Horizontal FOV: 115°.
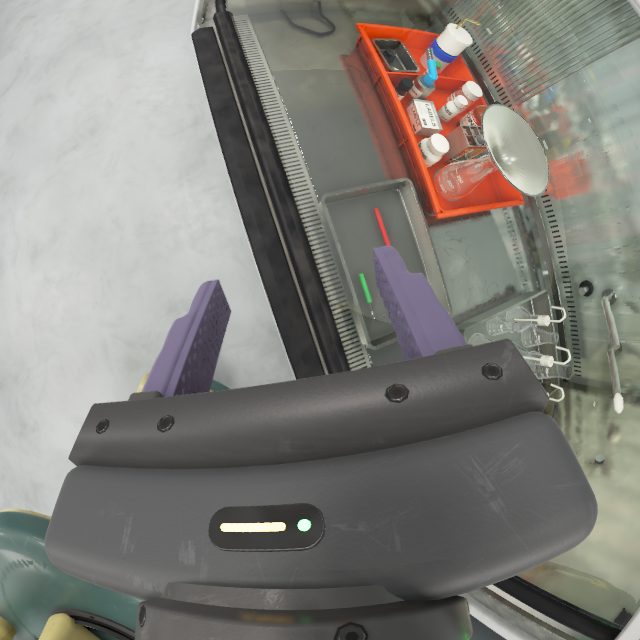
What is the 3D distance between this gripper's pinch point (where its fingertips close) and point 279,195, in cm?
38.4

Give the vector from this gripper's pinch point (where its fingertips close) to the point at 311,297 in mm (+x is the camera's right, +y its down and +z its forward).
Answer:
(-3, -17, 353)

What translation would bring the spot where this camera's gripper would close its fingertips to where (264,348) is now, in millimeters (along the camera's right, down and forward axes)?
(-227, 141, 1199)

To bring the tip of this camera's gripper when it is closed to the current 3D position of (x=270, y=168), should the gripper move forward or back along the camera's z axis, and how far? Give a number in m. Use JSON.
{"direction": "forward", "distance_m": 0.328}

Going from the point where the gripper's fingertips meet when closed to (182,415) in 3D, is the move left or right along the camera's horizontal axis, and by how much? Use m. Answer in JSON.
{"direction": "left", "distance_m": 0.020}

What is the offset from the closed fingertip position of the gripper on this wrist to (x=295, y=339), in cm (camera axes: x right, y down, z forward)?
(-3.4, 5.5, 43.3)

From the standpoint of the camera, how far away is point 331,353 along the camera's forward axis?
51.6 centimetres

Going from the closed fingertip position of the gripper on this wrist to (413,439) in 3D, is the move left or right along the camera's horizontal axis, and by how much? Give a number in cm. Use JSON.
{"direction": "right", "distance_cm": 2.7}

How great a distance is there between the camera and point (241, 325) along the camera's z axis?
1.322 metres

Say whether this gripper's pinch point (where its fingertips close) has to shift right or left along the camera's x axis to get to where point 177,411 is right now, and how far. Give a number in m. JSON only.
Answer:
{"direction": "left", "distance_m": 0.022}

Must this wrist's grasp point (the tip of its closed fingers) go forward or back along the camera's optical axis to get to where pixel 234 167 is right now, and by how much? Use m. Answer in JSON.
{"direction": "forward", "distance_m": 0.395}

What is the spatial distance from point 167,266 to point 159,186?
371 millimetres

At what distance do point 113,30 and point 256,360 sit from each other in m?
2.134

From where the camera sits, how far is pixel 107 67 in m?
1.062

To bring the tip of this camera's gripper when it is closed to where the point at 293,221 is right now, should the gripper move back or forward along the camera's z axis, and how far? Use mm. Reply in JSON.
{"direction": "forward", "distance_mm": 343}

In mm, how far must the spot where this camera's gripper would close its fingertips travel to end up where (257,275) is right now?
1219

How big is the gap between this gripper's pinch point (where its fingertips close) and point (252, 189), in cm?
47.6

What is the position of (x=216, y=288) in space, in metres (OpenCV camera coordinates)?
(-0.048, -0.015, 0.143)

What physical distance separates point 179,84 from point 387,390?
5.867ft

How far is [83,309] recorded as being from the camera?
1.138 meters
